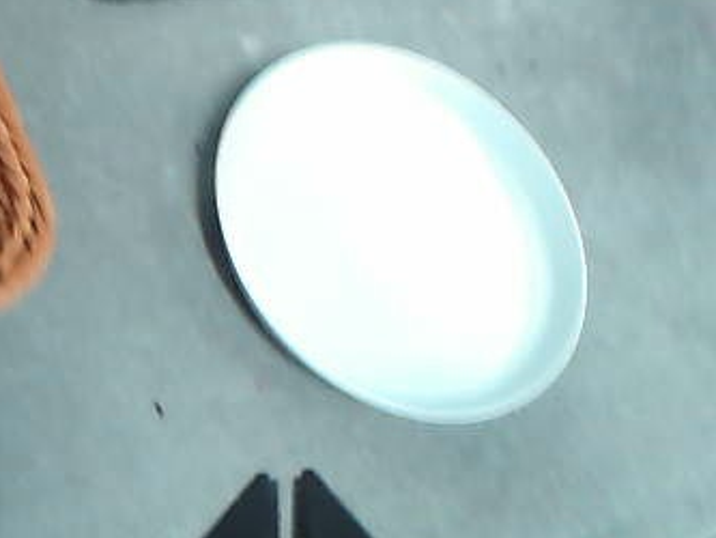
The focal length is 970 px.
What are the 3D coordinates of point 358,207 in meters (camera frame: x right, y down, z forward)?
(0.000, -0.028, 0.449)

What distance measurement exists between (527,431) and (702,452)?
0.331 ft

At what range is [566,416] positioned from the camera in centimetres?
45.8

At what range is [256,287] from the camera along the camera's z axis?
15.79 inches

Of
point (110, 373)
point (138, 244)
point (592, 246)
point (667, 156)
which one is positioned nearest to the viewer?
point (110, 373)

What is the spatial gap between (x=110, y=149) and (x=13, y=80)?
1.91 inches

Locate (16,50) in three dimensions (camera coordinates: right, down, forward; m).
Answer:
(-0.144, -0.092, 0.404)

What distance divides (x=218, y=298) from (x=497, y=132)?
17.9cm

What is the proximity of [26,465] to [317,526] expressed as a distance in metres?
0.261

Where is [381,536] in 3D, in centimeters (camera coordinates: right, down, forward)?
(0.9, 10.6, 38.9)

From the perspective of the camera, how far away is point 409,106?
488 millimetres

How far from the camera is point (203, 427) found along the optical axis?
37.3 cm

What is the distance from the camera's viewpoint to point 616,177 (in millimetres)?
545

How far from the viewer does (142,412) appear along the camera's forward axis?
0.364 meters

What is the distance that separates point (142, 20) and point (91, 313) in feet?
0.490

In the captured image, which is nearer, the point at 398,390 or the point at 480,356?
the point at 398,390

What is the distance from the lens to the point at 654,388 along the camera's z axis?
0.491 metres

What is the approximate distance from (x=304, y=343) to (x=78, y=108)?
13.8cm

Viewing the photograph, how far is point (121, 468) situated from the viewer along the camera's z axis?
35.2 centimetres

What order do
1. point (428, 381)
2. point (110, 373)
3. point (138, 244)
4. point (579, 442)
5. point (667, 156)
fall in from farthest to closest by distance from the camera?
point (667, 156), point (579, 442), point (428, 381), point (138, 244), point (110, 373)

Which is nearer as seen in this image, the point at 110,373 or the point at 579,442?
the point at 110,373

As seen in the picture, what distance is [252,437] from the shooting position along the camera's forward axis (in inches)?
14.99

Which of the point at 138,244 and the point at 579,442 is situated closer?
the point at 138,244
